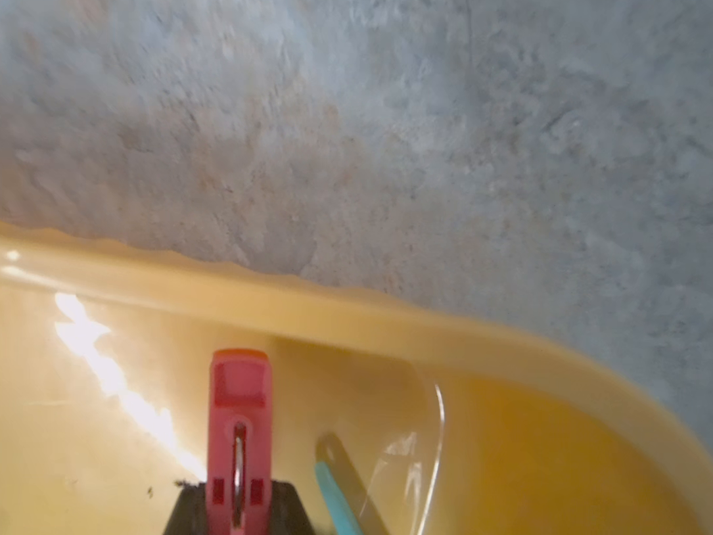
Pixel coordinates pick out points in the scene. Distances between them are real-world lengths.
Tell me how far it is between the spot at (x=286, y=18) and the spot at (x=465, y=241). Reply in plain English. In the real scene, the spot at (x=286, y=18) and the spot at (x=465, y=241) are separated by 7.3 cm, point to point.
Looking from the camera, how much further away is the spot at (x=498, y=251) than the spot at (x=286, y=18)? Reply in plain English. The distance from the camera to the spot at (x=498, y=251) minus the distance to the spot at (x=286, y=18) comes out to 2.4 cm.
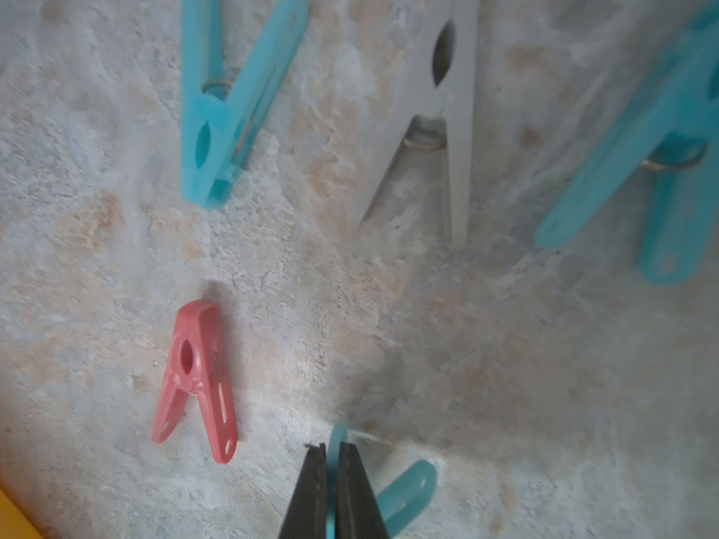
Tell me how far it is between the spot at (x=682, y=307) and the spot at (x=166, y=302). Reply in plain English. In the real scene, the spot at (x=682, y=307) and the spot at (x=166, y=302) are separated by 15.9 cm, point to point.
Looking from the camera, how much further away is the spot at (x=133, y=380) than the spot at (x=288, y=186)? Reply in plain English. The distance from the camera to the spot at (x=133, y=380) minus the distance to the spot at (x=288, y=186) comes out to 2.3 cm.
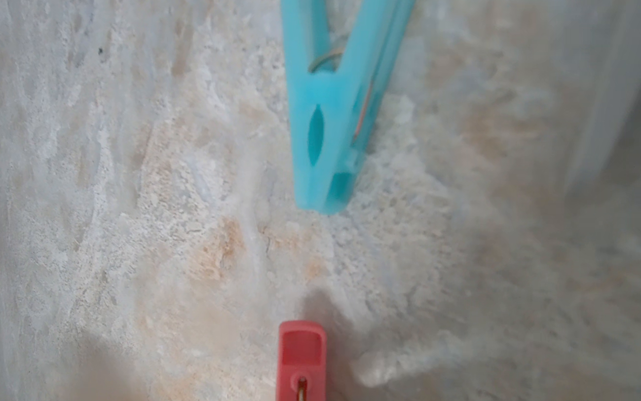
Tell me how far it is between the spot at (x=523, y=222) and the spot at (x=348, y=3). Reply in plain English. In the real scene, the spot at (x=523, y=222) and the spot at (x=348, y=3) are separated by 5.7 cm, point to point.
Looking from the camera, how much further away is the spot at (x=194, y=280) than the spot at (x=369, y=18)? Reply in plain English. The distance from the camera to the spot at (x=194, y=280) minus the distance to the spot at (x=369, y=18) comes out to 5.9 cm.
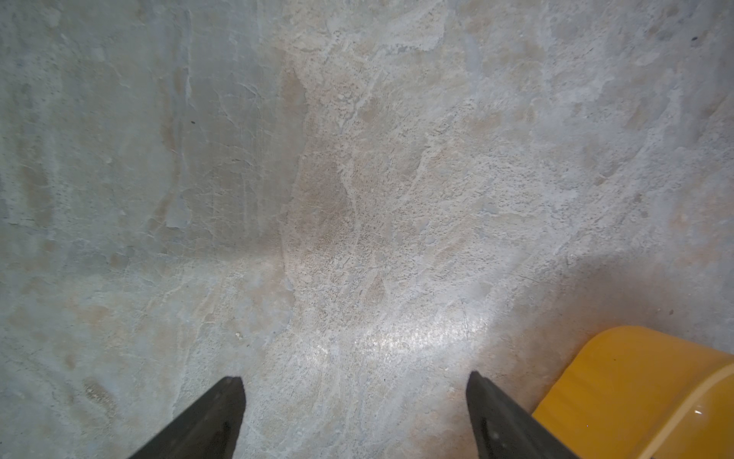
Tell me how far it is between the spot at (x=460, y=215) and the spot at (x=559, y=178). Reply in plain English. In the real scene, the spot at (x=460, y=215) and the spot at (x=559, y=178) are separated by 7.2 cm, point to point.
